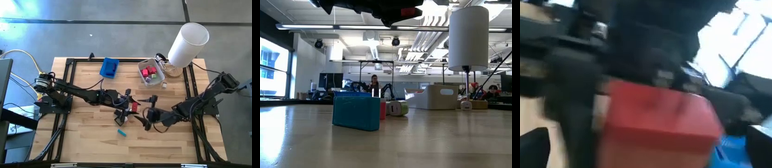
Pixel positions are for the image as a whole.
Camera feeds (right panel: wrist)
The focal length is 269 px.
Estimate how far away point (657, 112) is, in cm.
10.8
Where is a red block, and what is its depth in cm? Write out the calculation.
Location: (655, 148)
Edges: (600, 142), (707, 160)
Apparent size = sqrt((707 - 600)**2 + (160 - 142)**2) = 109 px
Real size ~ 4.6 cm
Depth = focal length * real size / apparent size = 269 * 4.6 / 109 = 11.4 cm
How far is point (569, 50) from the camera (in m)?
0.140
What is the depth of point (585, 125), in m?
0.129
